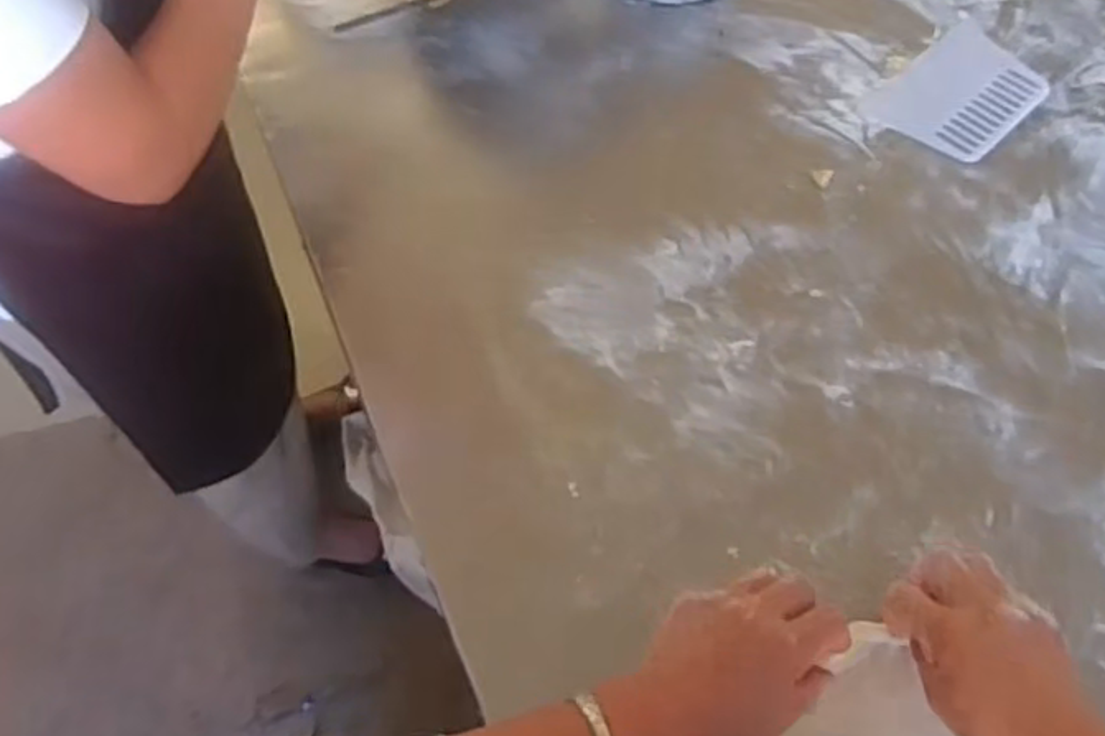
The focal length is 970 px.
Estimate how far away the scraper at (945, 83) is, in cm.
87.0
